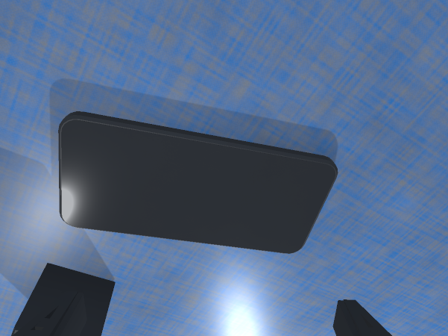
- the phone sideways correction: left: 0.6 inches
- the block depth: 8.6 inches
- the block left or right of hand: left
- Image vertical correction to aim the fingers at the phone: up
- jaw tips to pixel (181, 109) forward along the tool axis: 3.0 inches
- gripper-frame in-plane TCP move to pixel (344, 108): right: 2.8 inches, up: 2.3 inches
